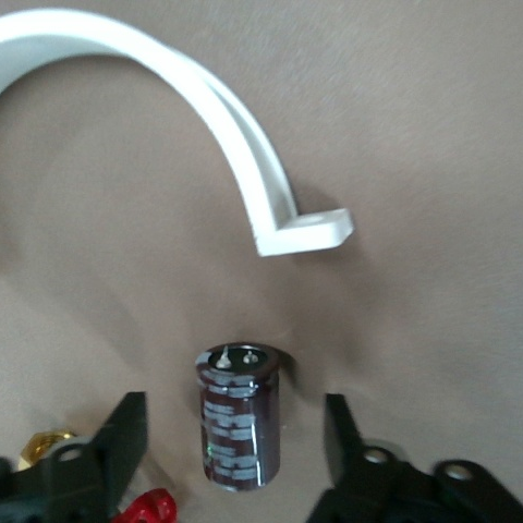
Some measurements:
Would the capacitor at (239, 373) make it through a 1.9 inches-wide passage?
(A) No (B) Yes
(B)
How much length does the capacitor at (239, 373) have?
(A) 0.9 inches (B) 0.6 inches (C) 2.1 inches (D) 1.4 inches
(C)
Give me the range from the camera to the capacitor at (239, 373).
(A) 3.9 inches (B) 12.0 inches (C) 8.3 inches (D) 5.7 inches
(D)
